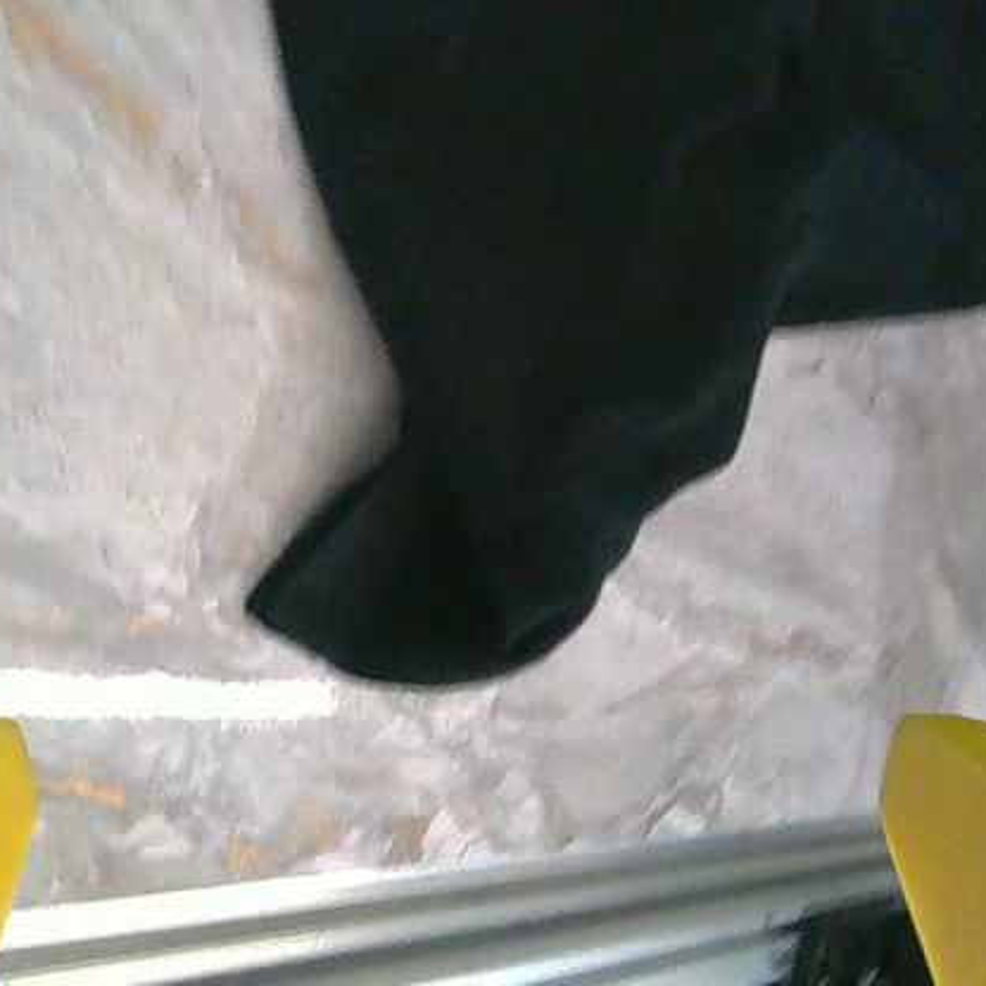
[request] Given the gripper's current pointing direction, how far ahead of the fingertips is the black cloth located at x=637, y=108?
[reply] 21.9 cm more.
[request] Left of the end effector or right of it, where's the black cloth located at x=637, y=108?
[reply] Right, as far as I can tell.
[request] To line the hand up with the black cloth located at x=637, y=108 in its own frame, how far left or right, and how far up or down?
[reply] Shift 5.4 cm to the right and 3.6 cm up.
